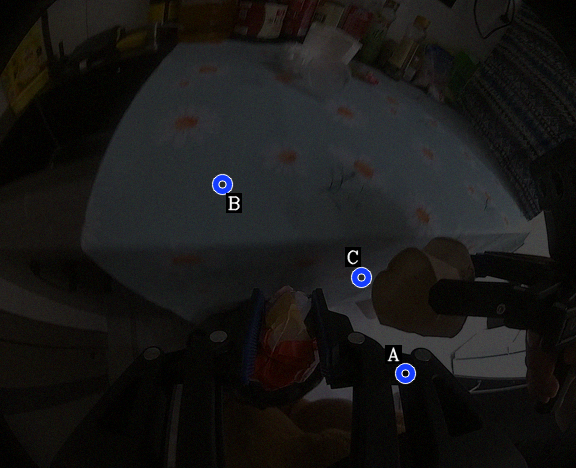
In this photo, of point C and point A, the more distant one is point C.
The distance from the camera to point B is 0.153 m.
